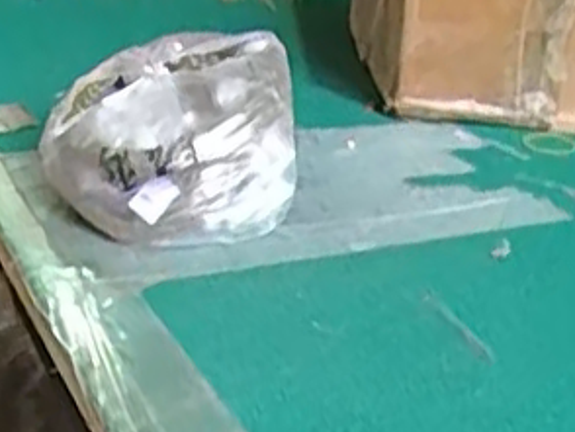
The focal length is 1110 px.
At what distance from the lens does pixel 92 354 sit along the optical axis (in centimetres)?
56.2

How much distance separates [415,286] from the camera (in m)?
0.640

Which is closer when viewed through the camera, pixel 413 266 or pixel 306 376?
pixel 306 376

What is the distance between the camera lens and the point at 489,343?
60.3 centimetres

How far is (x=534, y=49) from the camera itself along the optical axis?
859mm

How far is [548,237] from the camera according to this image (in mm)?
715

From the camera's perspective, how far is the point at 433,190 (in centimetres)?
76.7

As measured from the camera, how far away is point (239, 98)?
2.245 feet

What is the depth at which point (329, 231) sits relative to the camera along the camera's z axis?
0.699m

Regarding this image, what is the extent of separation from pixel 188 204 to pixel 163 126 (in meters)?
0.057

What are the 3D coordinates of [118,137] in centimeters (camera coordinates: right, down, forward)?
(-10.3, -4.7, 66.8)

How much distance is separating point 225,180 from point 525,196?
0.728 feet

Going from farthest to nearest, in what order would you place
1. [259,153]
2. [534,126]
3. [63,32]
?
1. [63,32]
2. [534,126]
3. [259,153]

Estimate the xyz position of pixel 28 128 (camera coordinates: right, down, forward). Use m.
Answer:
(-0.192, -0.065, 0.811)

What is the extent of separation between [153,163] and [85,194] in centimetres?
5.8

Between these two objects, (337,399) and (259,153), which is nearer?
(337,399)

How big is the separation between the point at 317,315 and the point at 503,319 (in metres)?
0.102

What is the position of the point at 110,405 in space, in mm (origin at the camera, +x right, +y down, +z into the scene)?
(-83, 89, 525)

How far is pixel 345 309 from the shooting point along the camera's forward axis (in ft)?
2.004

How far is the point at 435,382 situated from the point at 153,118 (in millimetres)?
242

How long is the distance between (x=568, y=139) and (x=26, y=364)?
0.666m

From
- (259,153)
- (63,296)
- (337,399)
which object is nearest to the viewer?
(337,399)

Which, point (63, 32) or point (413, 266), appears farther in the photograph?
point (63, 32)
